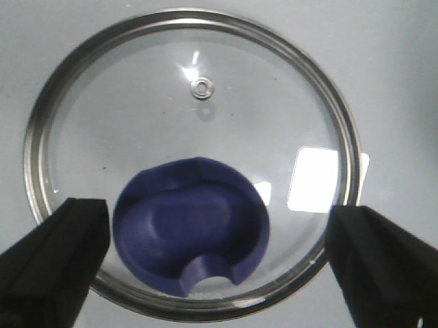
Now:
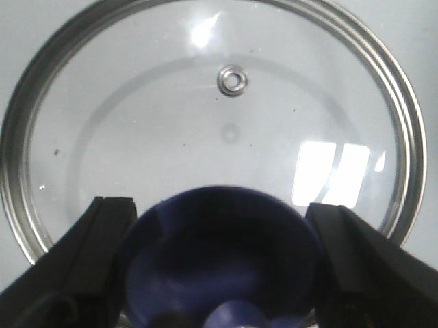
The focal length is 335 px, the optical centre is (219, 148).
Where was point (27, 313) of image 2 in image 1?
on the gripper
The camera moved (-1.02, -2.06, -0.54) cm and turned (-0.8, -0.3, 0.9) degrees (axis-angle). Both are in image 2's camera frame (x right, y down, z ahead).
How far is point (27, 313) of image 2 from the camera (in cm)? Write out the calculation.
Match in image 1: it moves with the camera, so can't triangulate
Estimated depth ≈ 6.3 cm
